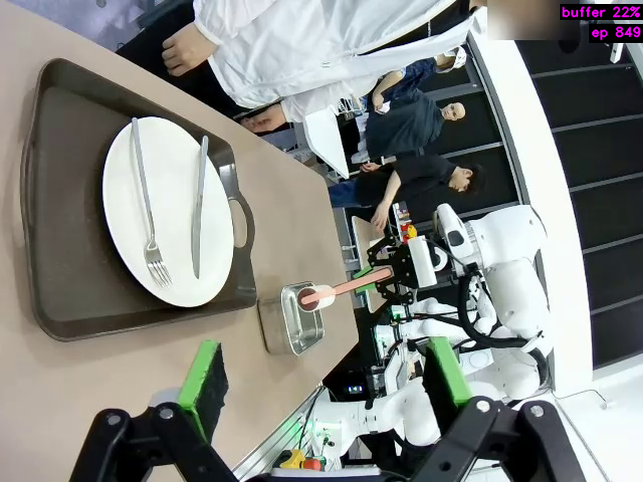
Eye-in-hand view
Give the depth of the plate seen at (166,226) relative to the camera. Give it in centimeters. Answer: 43.7
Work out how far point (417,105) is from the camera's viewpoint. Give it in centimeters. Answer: 262.0
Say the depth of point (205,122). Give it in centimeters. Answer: 59.3
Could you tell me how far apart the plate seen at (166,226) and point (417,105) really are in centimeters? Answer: 260.5
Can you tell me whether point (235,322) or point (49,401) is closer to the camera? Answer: point (49,401)
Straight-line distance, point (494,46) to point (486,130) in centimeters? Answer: 91.1
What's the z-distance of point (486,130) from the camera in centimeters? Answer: 329.6
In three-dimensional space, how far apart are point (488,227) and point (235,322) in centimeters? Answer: 43.9
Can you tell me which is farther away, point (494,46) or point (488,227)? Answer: point (494,46)
